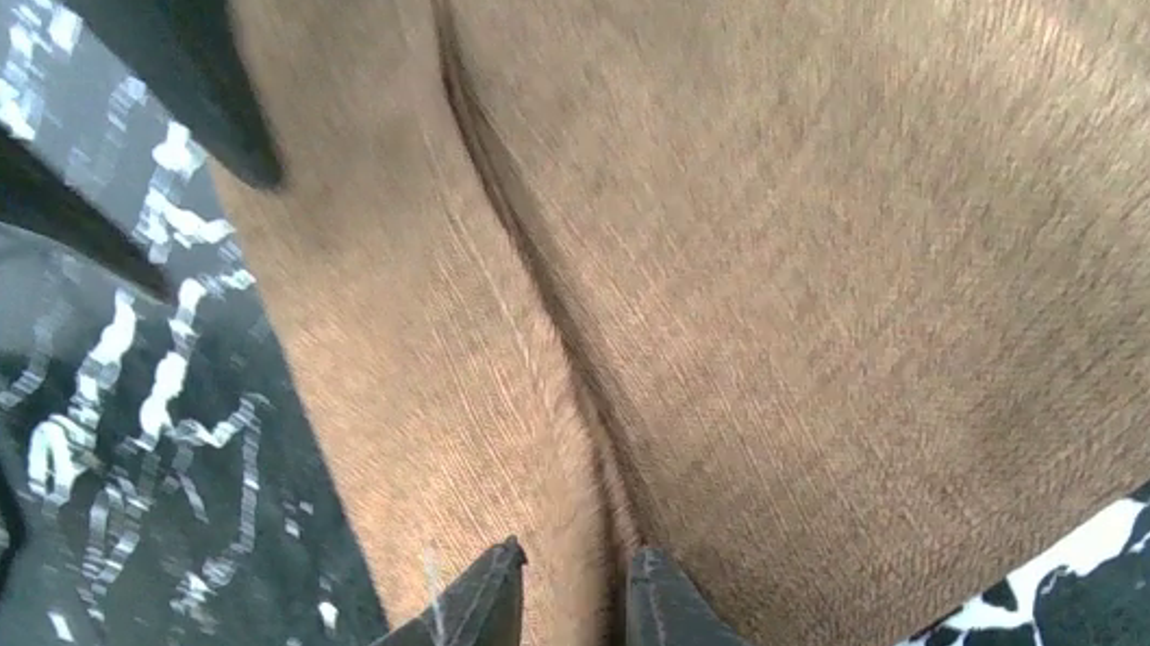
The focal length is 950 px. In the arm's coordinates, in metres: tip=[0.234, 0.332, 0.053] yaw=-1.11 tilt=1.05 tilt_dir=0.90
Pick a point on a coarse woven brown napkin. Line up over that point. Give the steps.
Coarse woven brown napkin: at (803, 235)
Where the gripper would land: (666, 553)
Gap right in the image ~ 0.029 m
Gap up in the image ~ 0.054 m
Image right, in the arm's axes = (cos(yaw), sin(yaw)) = (cos(-1.11), sin(-1.11)) = (0.445, -0.896)
Image up, in the arm's axes = (-sin(yaw), cos(yaw)) = (0.896, 0.445)
Move = gap right * image right + gap up * image up = 0.029 * (0.445, -0.896) + 0.054 * (0.896, 0.445) = (0.061, -0.002) m
New position = tip + move = (0.234, 0.332) + (0.061, -0.002) = (0.295, 0.330) m
Length of the move = sqrt(0.061**2 + (-0.002)**2) = 0.061 m
Already lined up (within 0.02 m)? 0.061 >= 0.02, so no
